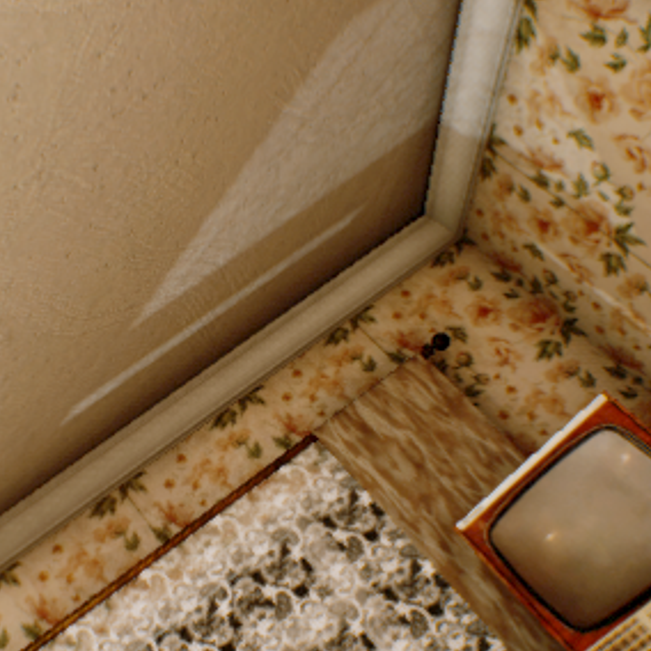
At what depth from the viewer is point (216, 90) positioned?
2.70 m

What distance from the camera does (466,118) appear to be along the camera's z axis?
3.88 metres

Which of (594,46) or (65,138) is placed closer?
(65,138)

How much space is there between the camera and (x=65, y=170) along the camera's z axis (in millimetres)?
2436

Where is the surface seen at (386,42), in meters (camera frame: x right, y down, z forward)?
(0.22, -1.15, 3.22)

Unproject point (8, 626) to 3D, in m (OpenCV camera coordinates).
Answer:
(-1.61, 1.53, 3.41)

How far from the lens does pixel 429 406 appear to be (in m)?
3.94

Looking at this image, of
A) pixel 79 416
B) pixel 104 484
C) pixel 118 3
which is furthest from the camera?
pixel 104 484

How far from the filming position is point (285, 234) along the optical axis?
369 cm

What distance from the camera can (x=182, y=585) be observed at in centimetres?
358

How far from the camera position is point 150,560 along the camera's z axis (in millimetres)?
3488

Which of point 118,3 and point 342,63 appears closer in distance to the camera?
point 118,3

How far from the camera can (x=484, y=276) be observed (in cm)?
449

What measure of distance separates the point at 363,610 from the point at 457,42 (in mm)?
2677

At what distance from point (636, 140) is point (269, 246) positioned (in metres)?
1.60

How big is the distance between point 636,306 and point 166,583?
266 cm

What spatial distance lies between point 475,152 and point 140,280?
74.7 inches

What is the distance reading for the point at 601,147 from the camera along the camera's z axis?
3.42 m

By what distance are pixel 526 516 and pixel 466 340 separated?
1806mm

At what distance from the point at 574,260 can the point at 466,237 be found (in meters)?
0.77

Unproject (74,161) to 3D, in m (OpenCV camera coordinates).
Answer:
(-0.86, -0.55, 2.44)

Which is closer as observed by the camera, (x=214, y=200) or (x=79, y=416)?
(x=214, y=200)

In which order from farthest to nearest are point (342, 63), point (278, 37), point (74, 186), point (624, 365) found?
point (624, 365) > point (342, 63) > point (278, 37) > point (74, 186)
